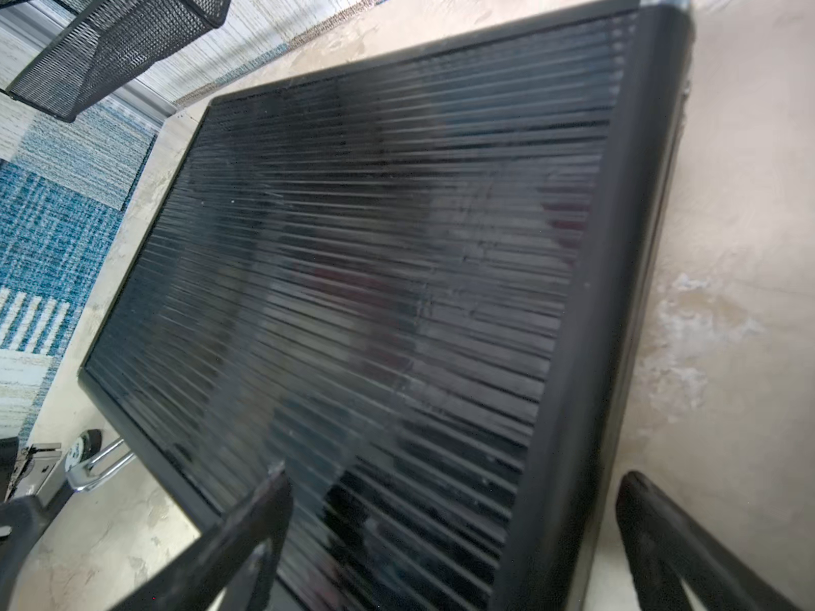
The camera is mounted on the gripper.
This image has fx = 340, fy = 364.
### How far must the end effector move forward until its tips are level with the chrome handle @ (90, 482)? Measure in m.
0.071 meters

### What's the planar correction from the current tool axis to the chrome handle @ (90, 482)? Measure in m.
Left 0.215 meters, down 0.089 meters

